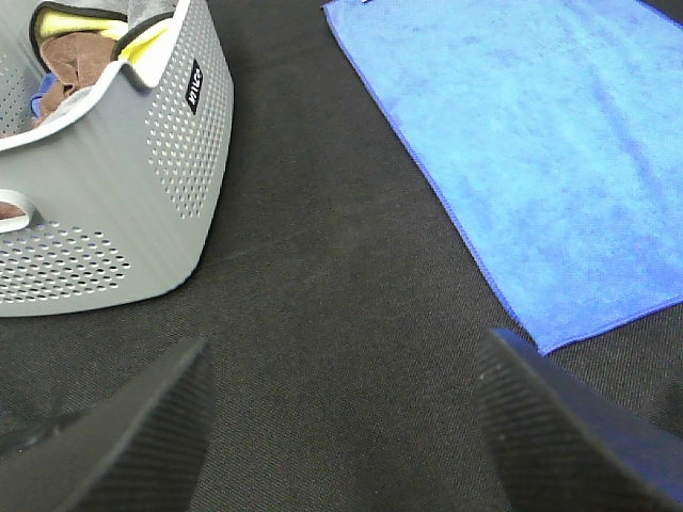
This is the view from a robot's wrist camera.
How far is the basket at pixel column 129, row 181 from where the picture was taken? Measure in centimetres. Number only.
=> 34.6
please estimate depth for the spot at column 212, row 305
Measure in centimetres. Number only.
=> 43.4
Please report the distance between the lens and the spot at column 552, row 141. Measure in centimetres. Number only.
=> 48.9
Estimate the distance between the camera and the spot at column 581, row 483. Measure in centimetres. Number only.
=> 7.5
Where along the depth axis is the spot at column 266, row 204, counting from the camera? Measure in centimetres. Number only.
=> 49.6
